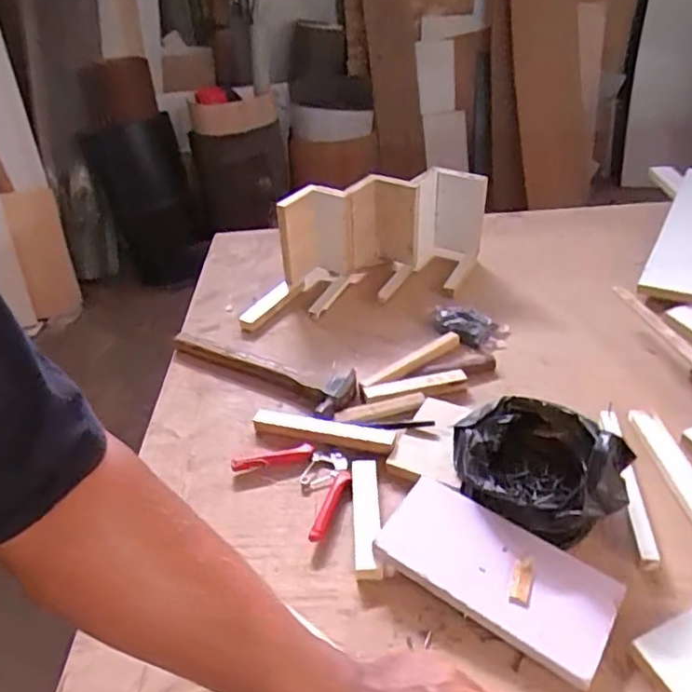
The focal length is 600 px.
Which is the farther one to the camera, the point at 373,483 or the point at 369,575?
the point at 373,483

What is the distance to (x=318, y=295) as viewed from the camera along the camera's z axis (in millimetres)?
985

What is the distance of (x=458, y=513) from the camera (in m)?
0.615

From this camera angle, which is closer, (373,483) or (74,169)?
(373,483)

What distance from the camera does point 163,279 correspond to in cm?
227.7

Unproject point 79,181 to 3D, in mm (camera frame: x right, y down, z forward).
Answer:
(-993, -616, 2239)

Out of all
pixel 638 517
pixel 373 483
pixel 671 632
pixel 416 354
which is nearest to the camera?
pixel 671 632

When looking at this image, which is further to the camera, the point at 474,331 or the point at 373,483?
the point at 474,331

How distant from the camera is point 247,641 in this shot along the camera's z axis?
363 millimetres

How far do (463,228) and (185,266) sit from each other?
4.732 feet

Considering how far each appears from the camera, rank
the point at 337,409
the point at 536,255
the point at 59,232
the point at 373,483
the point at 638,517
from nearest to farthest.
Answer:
the point at 638,517, the point at 373,483, the point at 337,409, the point at 536,255, the point at 59,232

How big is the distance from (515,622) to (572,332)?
0.484 m

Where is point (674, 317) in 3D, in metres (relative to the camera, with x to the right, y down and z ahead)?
(0.479, -0.042, 0.858)

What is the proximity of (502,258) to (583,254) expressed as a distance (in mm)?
130

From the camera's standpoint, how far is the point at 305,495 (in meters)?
0.686

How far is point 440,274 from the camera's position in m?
1.015

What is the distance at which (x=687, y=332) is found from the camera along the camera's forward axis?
817 mm

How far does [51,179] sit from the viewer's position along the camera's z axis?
2.185 meters

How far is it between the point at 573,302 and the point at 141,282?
5.853 feet

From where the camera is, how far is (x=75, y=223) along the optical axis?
7.343 ft

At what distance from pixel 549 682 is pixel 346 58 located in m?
2.215

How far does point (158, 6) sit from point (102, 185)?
81.5cm

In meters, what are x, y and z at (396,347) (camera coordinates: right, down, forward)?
(0.075, 0.003, 0.888)
